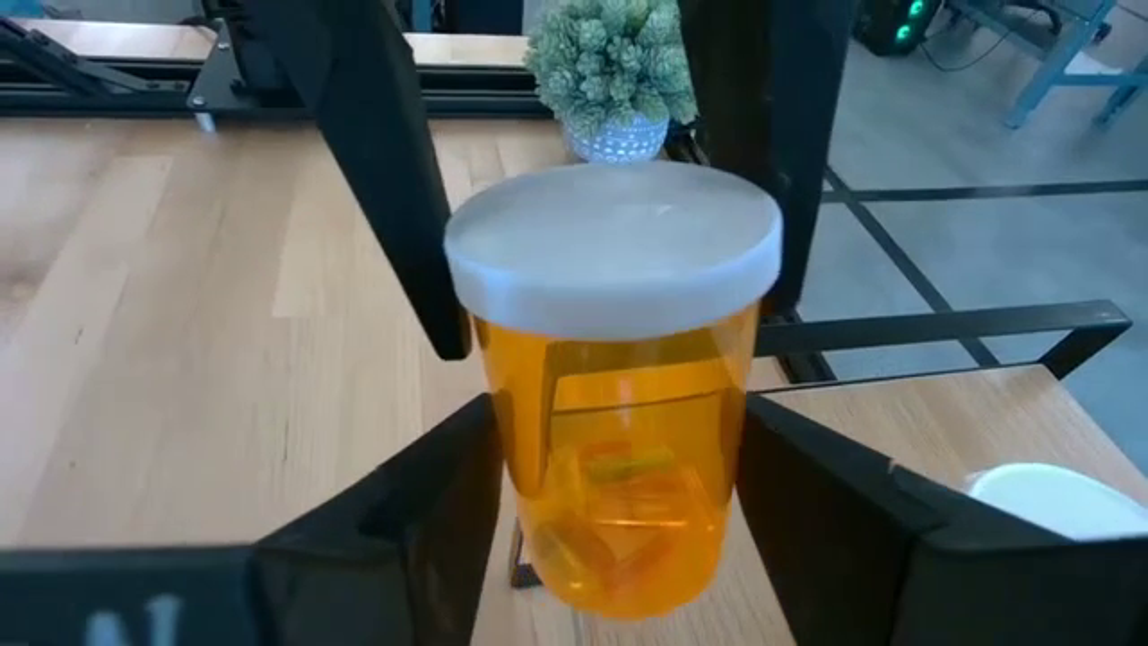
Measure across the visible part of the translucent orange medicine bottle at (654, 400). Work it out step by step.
Actual size ~ 7.8 cm
Edge pixels: (596, 165), (702, 590)
Size in pixels = sqrt((702 - 596)**2 + (590 - 165)**2) = 438 px
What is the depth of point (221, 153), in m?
0.483
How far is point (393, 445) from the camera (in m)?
0.324
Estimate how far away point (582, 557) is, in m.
0.098
